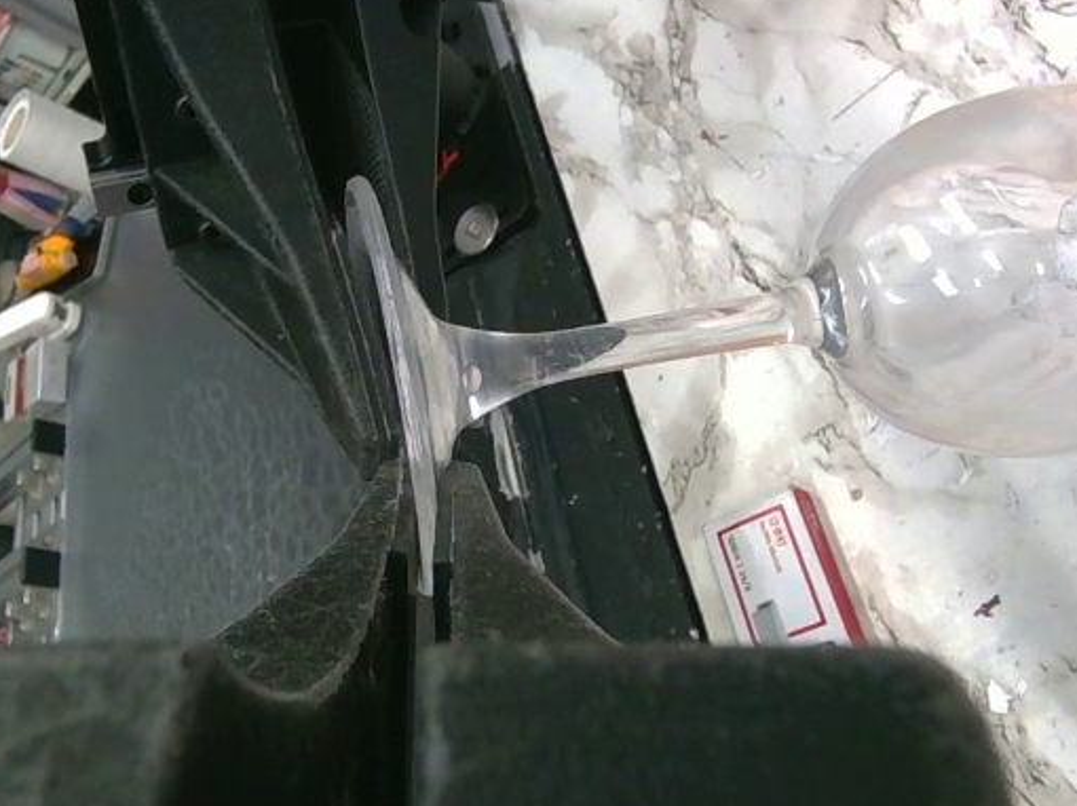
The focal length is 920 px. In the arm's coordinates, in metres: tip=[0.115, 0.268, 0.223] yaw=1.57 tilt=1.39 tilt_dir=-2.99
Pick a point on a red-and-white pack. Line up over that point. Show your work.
Red-and-white pack: pixel (773, 555)
Going straight down, the gripper lands at: (890, 637)
Error right in the picture ≈ -0.028 m
Error up in the picture ≈ 0.029 m
Picture right, in the arm's axes = (cos(yaw), sin(yaw)) = (cos(1.57), sin(1.57)) = (0.001, 1.000)
Picture up, in the arm's axes = (-sin(yaw), cos(yaw)) = (-1.000, 0.001)
Move = error right * picture right + error up * picture up = -0.028 * (0.001, 1.000) + 0.029 * (-1.000, 0.001) = (-0.029, -0.028) m
Target = tip + move = (0.115, 0.268) + (-0.029, -0.028) = (0.086, 0.240) m
Distance to move = sqrt((-0.029)^2 + (-0.028)^2) = 0.040 m
Lined up before moving (within 0.02 m)? 0.040 >= 0.02, so no
